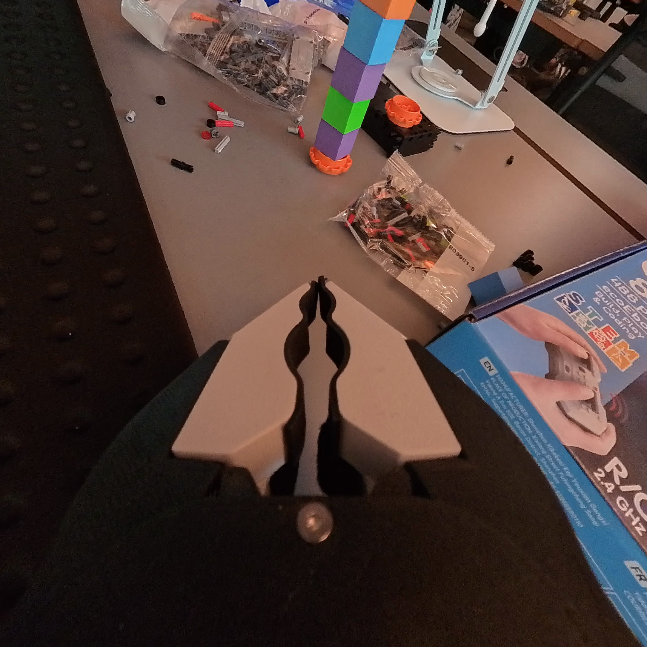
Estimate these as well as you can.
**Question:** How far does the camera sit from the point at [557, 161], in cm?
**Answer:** 42.2

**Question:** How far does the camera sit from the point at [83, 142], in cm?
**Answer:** 18.7

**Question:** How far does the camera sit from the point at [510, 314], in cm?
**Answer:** 16.1

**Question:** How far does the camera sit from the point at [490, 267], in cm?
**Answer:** 27.1

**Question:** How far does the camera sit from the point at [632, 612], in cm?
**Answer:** 12.5

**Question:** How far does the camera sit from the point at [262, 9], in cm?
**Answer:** 37.1

